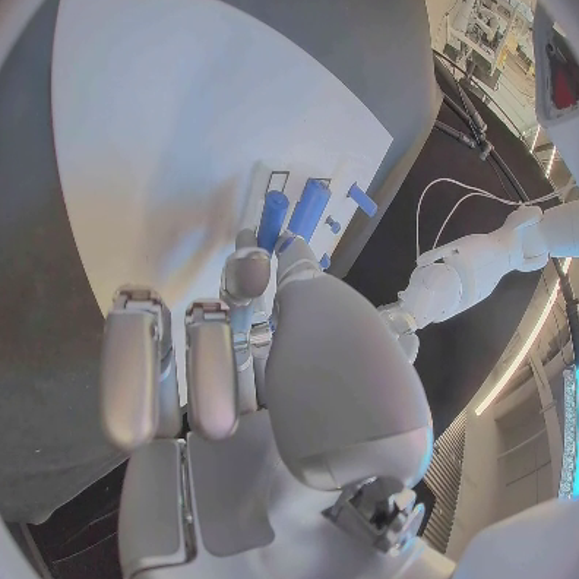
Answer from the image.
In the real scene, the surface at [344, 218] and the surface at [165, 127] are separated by 11.5 inches, point to point.
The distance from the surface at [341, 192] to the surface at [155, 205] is 8.5 inches.
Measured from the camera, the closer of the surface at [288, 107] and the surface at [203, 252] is the surface at [288, 107].
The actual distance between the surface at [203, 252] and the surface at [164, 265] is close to 1.1 inches.
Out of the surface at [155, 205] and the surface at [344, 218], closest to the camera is the surface at [155, 205].
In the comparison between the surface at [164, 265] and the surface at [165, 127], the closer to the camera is the surface at [165, 127].
